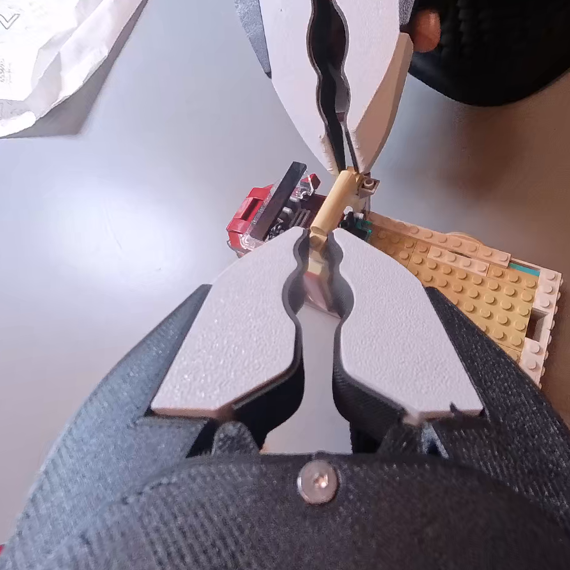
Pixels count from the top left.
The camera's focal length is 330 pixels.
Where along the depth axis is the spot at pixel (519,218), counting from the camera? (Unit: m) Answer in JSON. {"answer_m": 0.191}
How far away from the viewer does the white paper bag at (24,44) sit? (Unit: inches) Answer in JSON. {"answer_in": 13.1}
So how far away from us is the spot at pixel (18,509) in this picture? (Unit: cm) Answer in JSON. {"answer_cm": 20.7}
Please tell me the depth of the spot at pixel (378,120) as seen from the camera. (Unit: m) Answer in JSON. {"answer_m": 0.132}
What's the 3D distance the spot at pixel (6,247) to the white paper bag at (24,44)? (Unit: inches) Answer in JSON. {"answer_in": 8.4}
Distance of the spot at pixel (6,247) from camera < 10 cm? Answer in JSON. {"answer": false}
